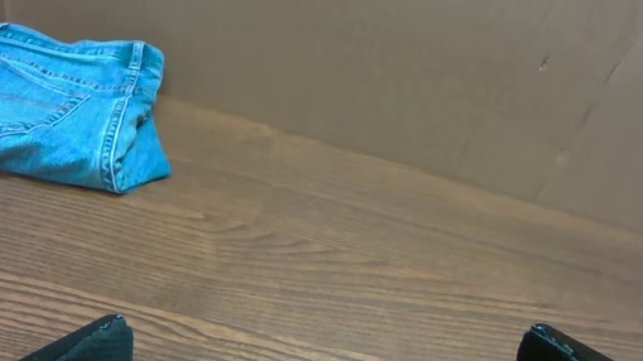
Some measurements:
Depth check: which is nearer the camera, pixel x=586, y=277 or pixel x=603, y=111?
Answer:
pixel x=586, y=277
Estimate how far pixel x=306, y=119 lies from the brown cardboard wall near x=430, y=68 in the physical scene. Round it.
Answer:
approximately 0.19m
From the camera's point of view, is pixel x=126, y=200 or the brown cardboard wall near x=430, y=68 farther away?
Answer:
the brown cardboard wall near x=430, y=68
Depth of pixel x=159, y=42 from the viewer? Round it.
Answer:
approximately 0.57m
